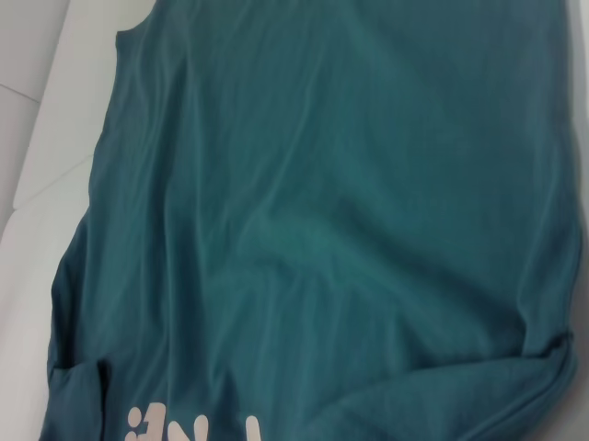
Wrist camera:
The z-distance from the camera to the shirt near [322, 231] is 313 mm.
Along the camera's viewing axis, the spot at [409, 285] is 256 mm out.
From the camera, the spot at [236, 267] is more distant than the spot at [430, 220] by 102 mm.
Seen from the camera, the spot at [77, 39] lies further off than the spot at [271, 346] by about 579 mm.
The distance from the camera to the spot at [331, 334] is 282 mm.
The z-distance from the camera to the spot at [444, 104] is 281 mm.
